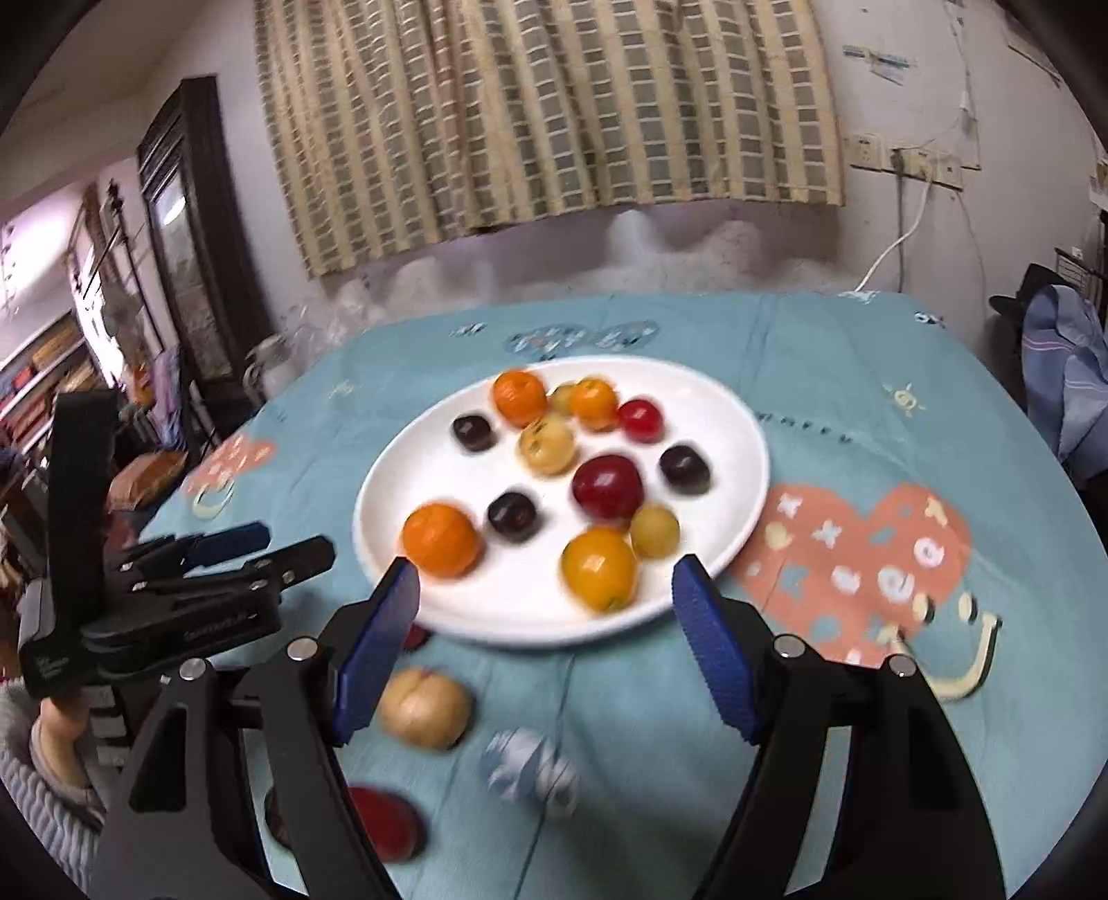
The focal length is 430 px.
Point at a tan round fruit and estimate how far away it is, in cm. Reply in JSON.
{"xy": [424, 707], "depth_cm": 14.7}
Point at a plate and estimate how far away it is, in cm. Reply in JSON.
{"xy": [513, 601], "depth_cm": 21.0}
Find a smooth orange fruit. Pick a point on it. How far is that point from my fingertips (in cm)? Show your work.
Where the fingertips would meet: pixel (552, 570), depth ≈ 12.9 cm
Smooth orange fruit: pixel (440, 538), depth ≈ 21.4 cm
Ahead = object depth − fingertip depth = 21.4 − 12.9 = 8.5 cm
Right of the fingertips ≈ -5.7 cm
Down from the fingertips ≈ 0.8 cm
Straight-line distance = √(ahead² + right² + down²) = √(8.5² + (-5.7)² + 0.8²) = 10.3 cm
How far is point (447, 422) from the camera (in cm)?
33.9
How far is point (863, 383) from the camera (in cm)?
28.2
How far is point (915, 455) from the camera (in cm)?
20.8
